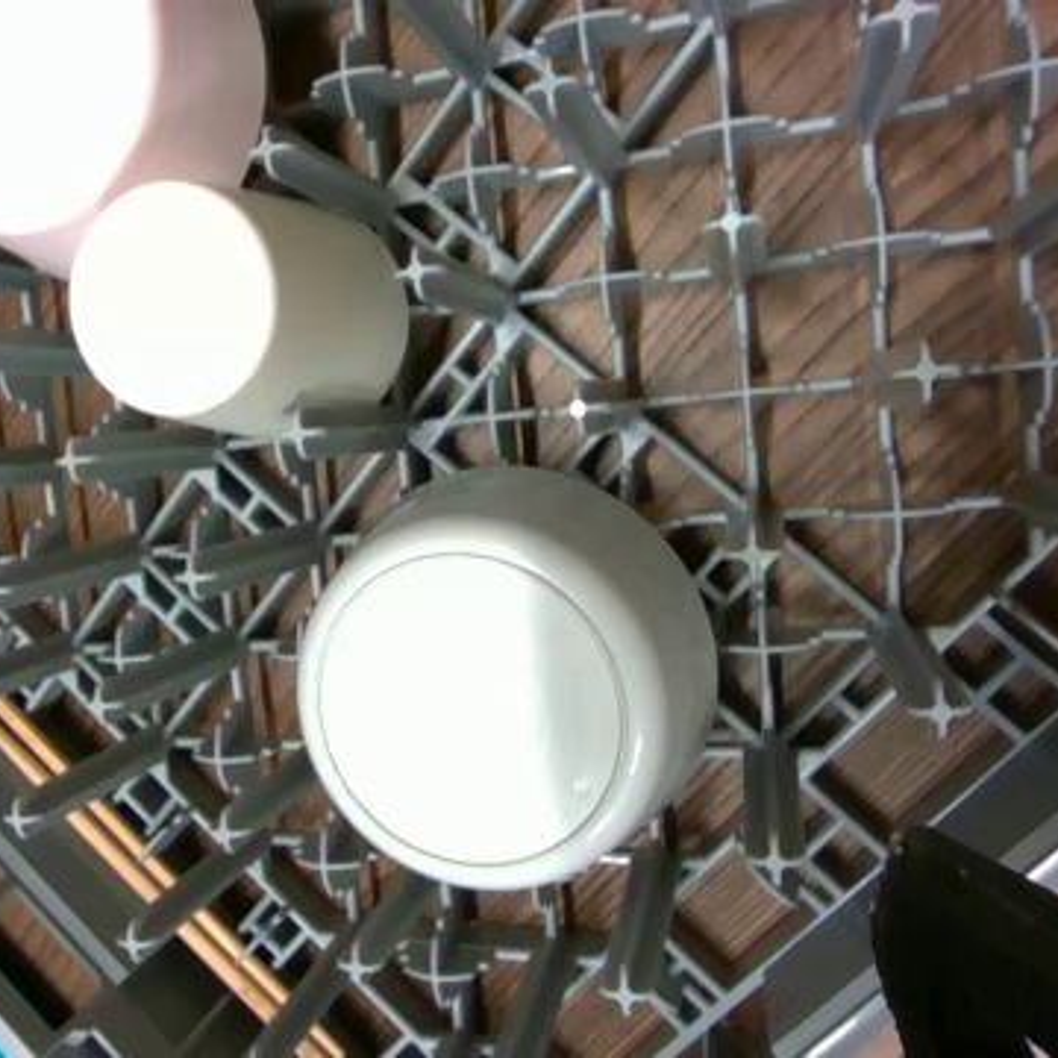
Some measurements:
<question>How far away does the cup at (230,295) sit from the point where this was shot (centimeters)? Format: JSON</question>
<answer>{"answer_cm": 22.7}</answer>
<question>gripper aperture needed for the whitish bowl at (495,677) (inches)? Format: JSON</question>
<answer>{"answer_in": 4.4}</answer>
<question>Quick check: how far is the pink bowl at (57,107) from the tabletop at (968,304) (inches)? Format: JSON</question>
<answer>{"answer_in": 10.3}</answer>
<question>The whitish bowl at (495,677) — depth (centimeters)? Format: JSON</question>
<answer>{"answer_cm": 23.6}</answer>
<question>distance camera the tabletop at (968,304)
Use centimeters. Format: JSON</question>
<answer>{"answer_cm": 27.1}</answer>
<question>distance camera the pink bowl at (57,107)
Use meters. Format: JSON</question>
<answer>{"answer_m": 0.259}</answer>
